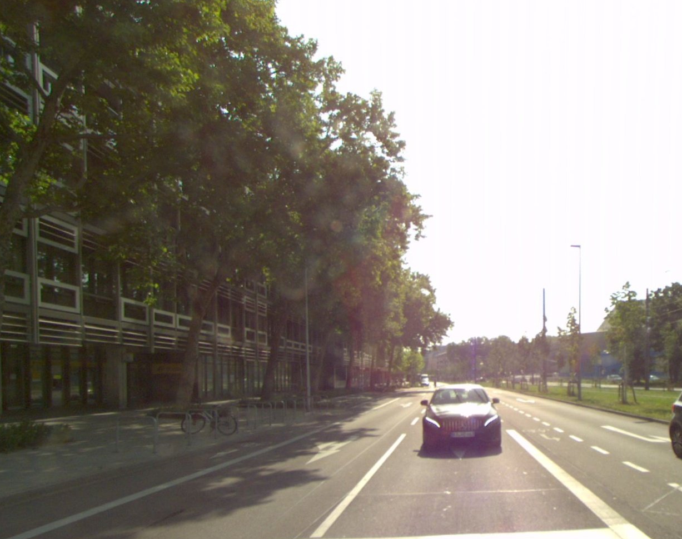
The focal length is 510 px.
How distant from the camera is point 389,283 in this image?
28.7 metres

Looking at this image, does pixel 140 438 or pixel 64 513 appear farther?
pixel 140 438

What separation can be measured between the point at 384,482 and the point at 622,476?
13.0 ft

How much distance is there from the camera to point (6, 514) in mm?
8003

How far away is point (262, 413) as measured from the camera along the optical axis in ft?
87.6

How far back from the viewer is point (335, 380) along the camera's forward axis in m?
64.6

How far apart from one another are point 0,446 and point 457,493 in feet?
36.8

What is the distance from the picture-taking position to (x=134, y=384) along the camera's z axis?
118 feet

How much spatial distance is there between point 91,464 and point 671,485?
1151cm

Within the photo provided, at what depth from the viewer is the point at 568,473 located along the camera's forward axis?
7602mm

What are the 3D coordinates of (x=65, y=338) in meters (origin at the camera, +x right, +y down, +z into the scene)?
(-10.65, 3.09, 23.99)

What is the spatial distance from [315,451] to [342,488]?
4.88 m

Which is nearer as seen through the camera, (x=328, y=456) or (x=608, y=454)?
(x=608, y=454)

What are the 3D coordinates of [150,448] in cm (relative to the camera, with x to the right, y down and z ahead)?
(-489, 478, 1449)

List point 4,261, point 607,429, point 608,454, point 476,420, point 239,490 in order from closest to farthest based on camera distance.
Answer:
1. point 239,490
2. point 608,454
3. point 476,420
4. point 607,429
5. point 4,261

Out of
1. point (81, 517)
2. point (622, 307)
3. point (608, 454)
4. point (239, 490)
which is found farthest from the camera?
point (622, 307)

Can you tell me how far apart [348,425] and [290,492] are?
38.2 ft

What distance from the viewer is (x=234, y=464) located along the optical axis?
11436mm

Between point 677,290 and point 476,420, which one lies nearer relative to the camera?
point 476,420

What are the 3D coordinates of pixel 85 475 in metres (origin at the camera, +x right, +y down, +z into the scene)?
(-4.65, 3.91, 10.44)

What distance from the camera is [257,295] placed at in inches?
1762

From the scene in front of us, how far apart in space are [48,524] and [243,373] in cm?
3706

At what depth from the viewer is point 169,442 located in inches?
607
